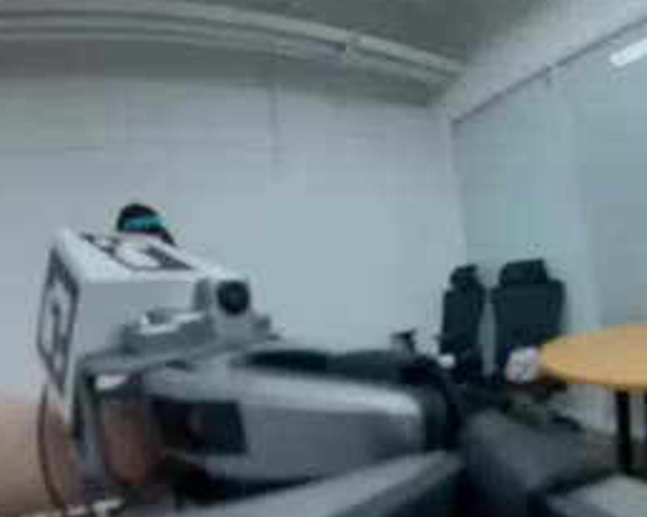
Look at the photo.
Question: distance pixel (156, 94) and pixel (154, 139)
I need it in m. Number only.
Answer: 0.30

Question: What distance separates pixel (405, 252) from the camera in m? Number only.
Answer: 2.66

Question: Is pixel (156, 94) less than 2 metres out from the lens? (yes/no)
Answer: No.

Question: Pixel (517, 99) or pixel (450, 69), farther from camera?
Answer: pixel (450, 69)

